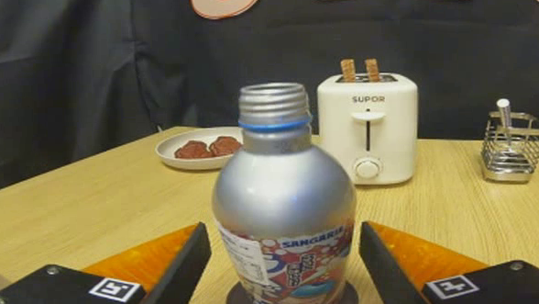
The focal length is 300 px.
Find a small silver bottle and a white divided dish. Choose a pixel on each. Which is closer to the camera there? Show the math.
Small silver bottle: pixel (286, 198), depth ≈ 12.8 cm
White divided dish: pixel (204, 134), depth ≈ 66.6 cm
Depths: 12.8 < 66.6
Closer: small silver bottle
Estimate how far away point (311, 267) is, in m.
0.135
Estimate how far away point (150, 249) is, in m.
0.116
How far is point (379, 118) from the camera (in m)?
0.370
